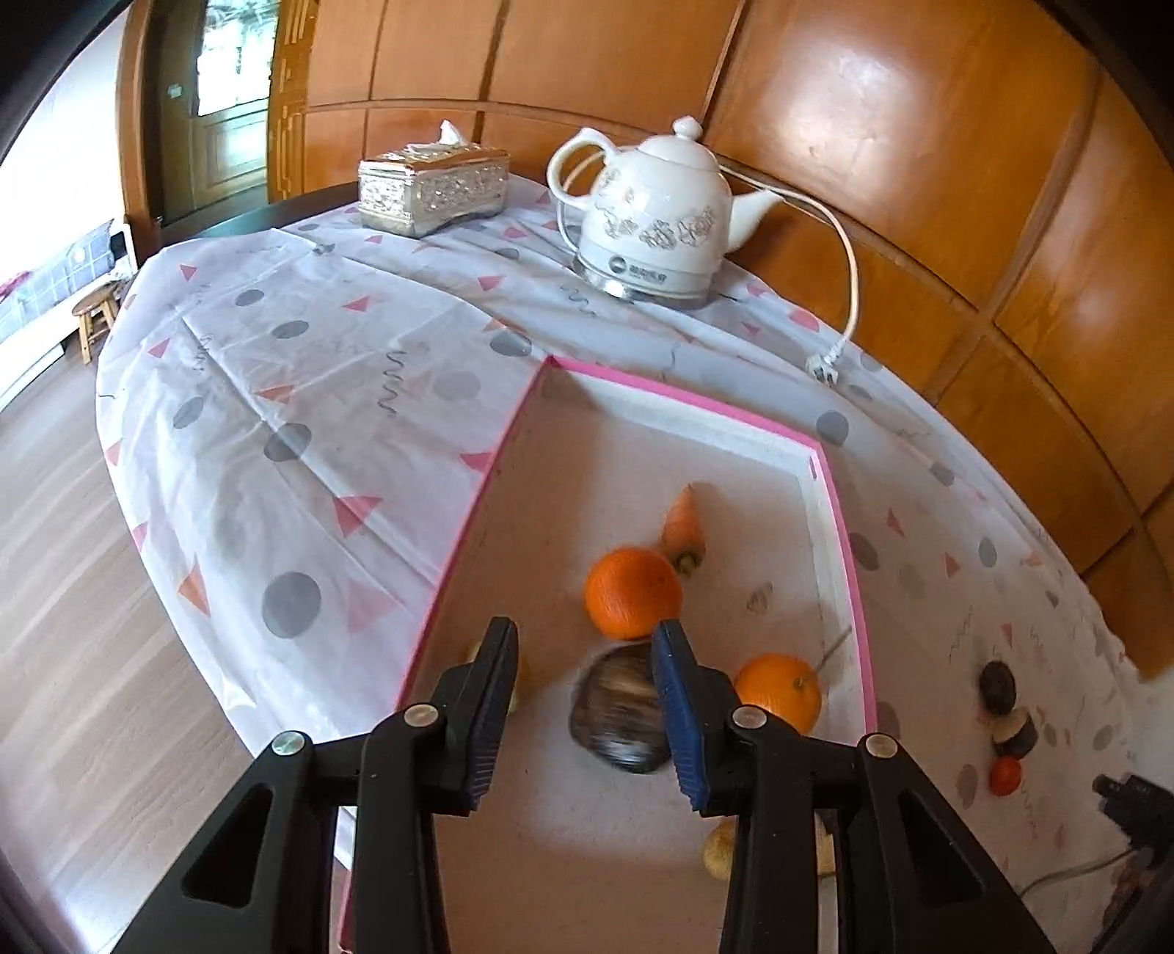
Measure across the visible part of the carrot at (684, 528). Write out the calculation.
Real span ≈ 2.2 cm
Edge pixels: (663, 522), (706, 536)
Span in pixels = √((706 - 663)² + (536 - 522)²) = 45 px
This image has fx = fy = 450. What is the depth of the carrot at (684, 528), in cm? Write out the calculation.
Distance = focal length × real span / span in pixels = 450 × 2.2 / 45 = 22.0 cm
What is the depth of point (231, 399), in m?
0.224
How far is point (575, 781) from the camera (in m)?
0.147
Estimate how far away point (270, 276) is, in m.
0.335
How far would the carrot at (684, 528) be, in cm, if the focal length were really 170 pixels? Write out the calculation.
Distance = focal length × real span / span in pixels = 170 × 2.2 / 45 = 8.3 cm
